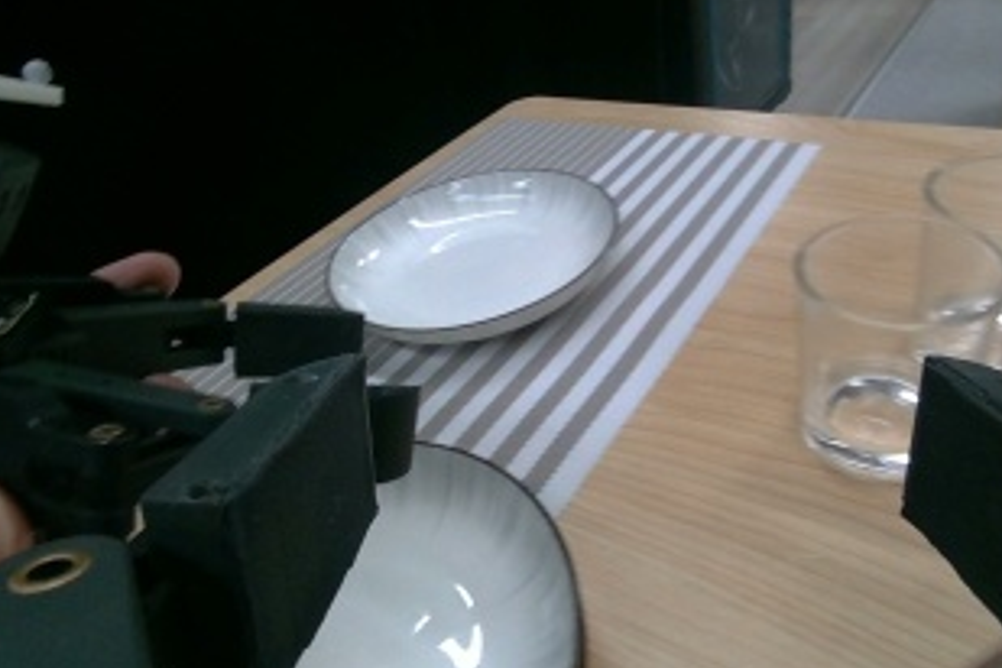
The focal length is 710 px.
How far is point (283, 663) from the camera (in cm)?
6.9
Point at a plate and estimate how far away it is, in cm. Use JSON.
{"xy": [475, 254], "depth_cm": 47.6}
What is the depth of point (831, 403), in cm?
27.3
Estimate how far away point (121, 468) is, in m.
0.125
